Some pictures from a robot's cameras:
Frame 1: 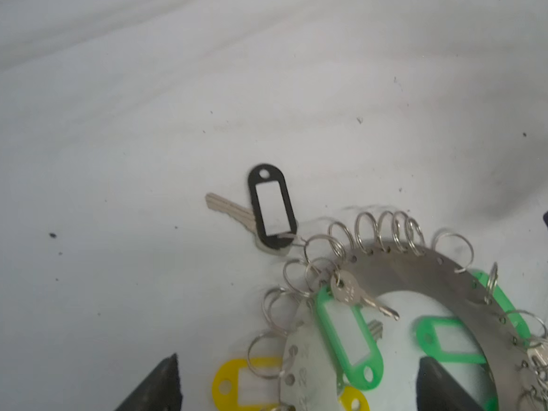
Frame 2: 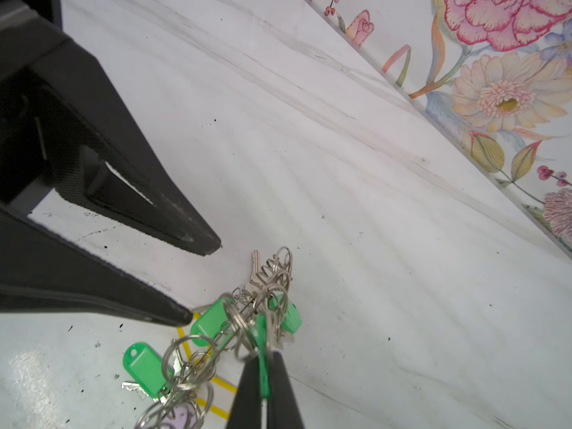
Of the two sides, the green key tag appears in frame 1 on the right.
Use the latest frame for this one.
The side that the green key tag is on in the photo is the left.
